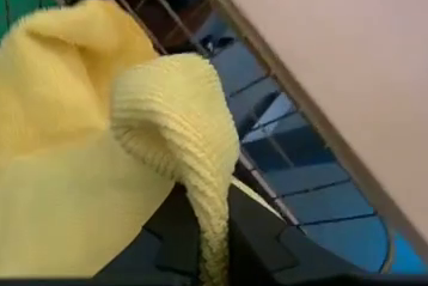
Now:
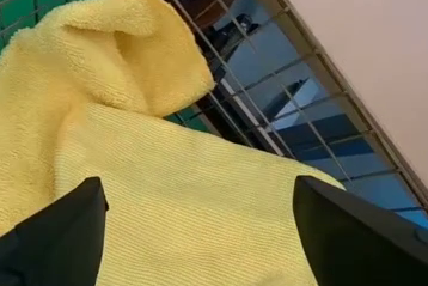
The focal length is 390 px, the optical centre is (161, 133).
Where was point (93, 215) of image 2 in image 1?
on the gripper
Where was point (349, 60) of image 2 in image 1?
[313, 74]
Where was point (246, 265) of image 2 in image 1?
hidden
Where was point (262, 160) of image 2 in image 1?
moved
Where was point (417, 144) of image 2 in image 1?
[382, 151]
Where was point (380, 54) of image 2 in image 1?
[343, 67]
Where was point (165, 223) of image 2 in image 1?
hidden
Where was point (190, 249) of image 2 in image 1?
hidden
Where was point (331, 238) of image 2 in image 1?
on the gripper
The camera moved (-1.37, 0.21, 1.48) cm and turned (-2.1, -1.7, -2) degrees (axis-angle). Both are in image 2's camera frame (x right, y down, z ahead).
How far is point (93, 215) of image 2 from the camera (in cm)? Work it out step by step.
Same point in image 1: it moves with the camera, so can't triangulate
Estimated depth ~ 9.1 cm
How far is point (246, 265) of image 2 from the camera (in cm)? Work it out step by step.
Same point in image 1: hidden, so can't triangulate
Estimated depth ~ 23.2 cm
